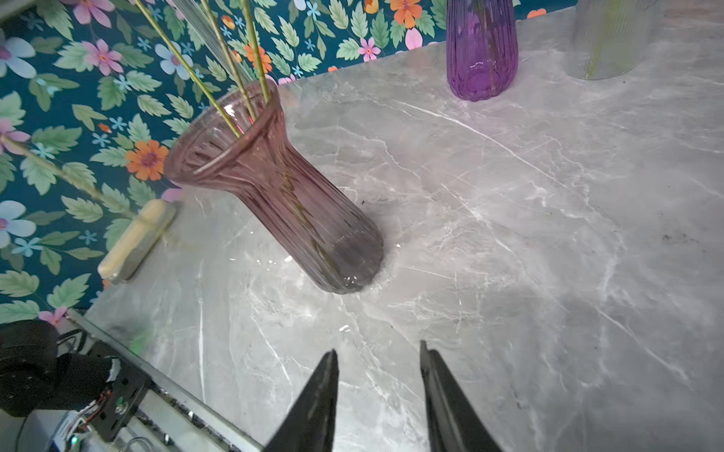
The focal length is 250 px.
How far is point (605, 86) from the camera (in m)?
0.337
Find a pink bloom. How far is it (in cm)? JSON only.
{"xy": [368, 49], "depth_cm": 66.3}
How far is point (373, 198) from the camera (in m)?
0.389
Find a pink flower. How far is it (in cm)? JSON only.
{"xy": [104, 58], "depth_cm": 59.3}
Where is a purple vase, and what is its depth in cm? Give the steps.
Location: (481, 22)
Edge pixels: (447, 50), (517, 50)
Span in pixels = 517 - 447 = 70 px
Physical span ~ 10.0 cm
Distance from the camera = focal length * physical span / span in pixels = 250 * 10.0 / 70 = 35.7 cm
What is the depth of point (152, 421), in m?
0.331
